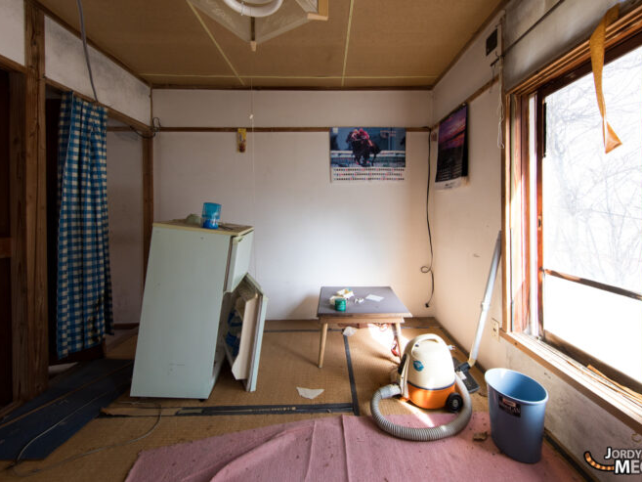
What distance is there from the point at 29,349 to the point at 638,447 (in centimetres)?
326

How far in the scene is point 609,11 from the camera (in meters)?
1.27

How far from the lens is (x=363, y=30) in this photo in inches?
93.8

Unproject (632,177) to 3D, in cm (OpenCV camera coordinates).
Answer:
(138, -28, 134)

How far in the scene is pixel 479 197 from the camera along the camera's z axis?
7.99 feet

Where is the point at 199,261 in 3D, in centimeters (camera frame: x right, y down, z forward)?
(-78, 13, 194)

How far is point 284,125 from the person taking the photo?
342 centimetres

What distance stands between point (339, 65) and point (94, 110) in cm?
218

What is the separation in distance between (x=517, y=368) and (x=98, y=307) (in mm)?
3147

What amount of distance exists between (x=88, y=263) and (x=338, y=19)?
8.80ft

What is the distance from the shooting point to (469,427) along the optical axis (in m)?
1.72

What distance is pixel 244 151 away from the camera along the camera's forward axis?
11.2ft

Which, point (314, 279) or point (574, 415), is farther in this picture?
point (314, 279)

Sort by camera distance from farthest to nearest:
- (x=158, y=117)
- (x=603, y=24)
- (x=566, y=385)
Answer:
(x=158, y=117), (x=566, y=385), (x=603, y=24)

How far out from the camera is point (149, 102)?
11.0 feet

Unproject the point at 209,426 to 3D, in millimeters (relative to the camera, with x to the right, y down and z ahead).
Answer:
(-654, 1088, 1763)

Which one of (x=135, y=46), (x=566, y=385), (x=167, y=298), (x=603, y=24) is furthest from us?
(x=135, y=46)

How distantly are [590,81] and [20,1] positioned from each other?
11.1 feet

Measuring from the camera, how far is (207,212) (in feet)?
6.81

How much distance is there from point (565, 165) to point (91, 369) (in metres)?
3.62

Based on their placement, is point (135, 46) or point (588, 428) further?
point (135, 46)

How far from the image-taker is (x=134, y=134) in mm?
3336
